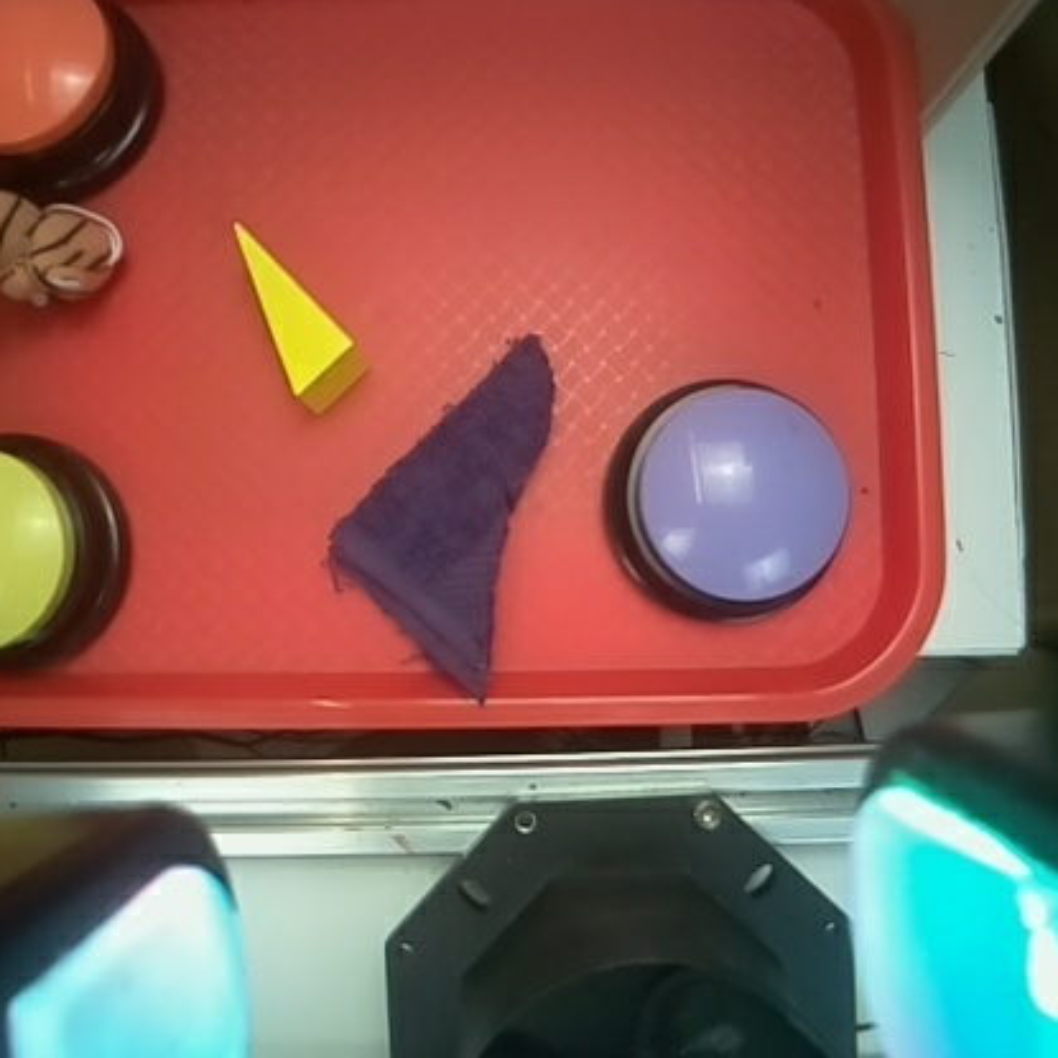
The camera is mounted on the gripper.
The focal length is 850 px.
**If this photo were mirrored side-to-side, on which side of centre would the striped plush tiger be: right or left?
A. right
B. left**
A. right

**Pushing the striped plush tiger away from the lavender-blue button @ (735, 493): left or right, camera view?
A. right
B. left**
B. left

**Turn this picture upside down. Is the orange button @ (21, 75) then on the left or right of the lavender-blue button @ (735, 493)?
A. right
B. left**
A. right

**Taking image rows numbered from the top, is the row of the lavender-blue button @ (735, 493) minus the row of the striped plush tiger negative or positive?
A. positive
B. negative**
A. positive

